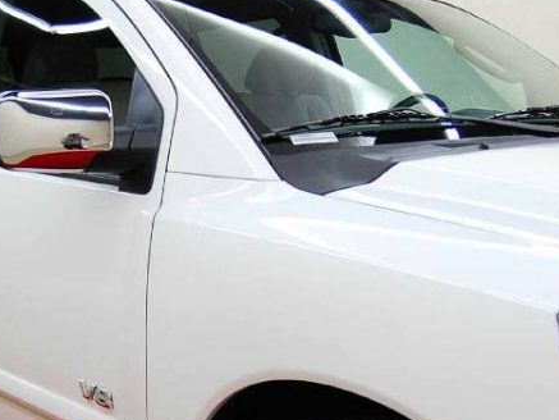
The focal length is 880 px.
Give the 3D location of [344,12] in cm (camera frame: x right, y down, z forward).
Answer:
(15, -47, 221)

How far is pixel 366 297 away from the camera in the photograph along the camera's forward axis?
128cm

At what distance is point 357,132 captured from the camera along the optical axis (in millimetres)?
1758

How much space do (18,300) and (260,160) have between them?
0.70 meters

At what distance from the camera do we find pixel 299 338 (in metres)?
1.35

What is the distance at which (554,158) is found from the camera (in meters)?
1.70

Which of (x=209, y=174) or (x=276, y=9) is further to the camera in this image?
(x=276, y=9)

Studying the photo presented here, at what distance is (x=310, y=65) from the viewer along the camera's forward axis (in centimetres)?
192

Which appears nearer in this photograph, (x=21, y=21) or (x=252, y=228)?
(x=252, y=228)

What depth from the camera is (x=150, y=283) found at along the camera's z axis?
161 cm

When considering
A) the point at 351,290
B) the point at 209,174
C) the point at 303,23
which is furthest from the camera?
the point at 303,23

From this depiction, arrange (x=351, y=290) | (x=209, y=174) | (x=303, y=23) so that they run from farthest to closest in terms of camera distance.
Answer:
(x=303, y=23)
(x=209, y=174)
(x=351, y=290)

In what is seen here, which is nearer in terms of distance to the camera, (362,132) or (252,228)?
(252,228)

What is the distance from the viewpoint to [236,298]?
1.46 m

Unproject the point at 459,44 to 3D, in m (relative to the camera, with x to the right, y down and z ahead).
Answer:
(0.47, -0.43, 2.41)

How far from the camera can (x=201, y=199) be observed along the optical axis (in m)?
1.59

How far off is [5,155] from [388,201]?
0.72 metres

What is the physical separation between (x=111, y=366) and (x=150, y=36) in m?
0.67

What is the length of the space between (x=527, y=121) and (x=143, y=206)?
3.10 feet

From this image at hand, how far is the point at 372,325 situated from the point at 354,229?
0.17 meters

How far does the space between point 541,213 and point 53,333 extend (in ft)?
3.35

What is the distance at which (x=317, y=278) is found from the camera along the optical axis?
4.41 ft

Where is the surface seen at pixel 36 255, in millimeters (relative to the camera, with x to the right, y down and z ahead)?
(-523, 97, 1861)
